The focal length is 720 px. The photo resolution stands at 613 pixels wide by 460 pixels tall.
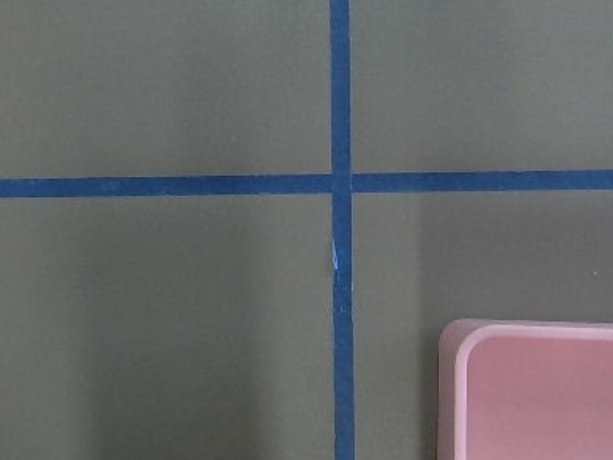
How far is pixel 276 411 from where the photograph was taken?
0.37m

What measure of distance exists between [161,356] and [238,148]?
0.376 feet

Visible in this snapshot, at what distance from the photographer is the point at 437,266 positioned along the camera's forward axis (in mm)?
370

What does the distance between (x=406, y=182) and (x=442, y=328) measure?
76mm

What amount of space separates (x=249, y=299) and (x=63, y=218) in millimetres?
107

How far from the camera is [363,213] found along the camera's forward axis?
0.37 meters

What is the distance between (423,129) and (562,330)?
14.1 centimetres

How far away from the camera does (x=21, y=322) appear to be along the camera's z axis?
0.38m

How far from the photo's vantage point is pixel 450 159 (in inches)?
14.56

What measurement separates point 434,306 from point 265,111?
13.3 cm

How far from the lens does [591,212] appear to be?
0.37 metres

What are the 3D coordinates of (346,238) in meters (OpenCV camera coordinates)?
(0.020, 0.004, 0.372)

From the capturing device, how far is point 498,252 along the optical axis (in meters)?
0.37

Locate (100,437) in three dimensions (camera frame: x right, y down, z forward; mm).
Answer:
(-106, 106, 376)

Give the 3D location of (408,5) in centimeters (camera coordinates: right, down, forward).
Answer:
(5.3, -11.8, 37.0)

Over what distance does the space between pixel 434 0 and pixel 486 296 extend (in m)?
0.15

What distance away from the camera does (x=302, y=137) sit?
0.37m

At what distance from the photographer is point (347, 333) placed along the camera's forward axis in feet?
1.22
